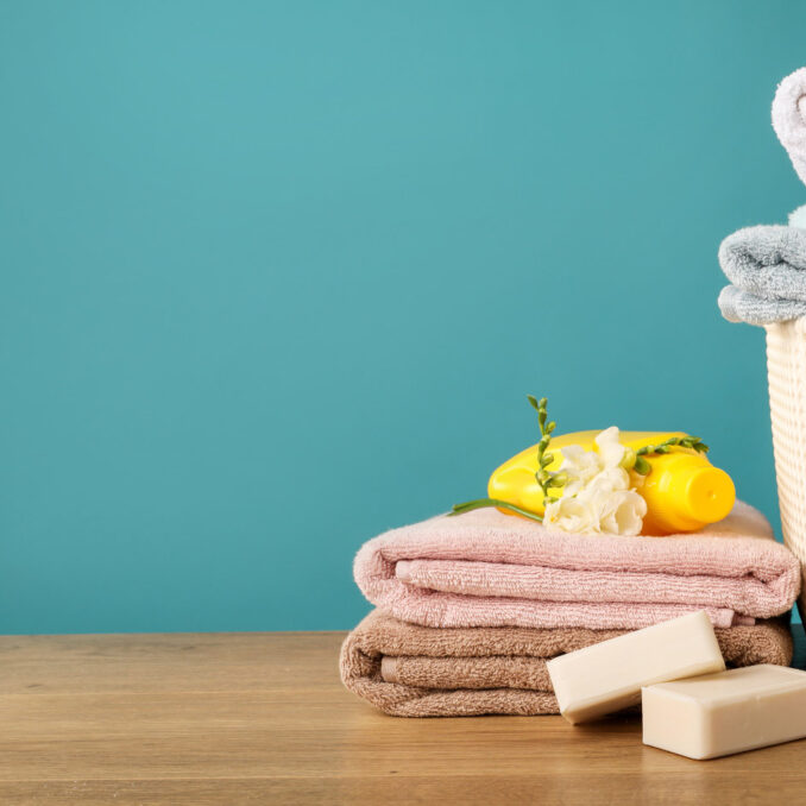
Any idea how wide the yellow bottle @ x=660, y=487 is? Approximately 2.3 inches.
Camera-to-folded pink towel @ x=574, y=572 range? Approximately 37.1 inches.
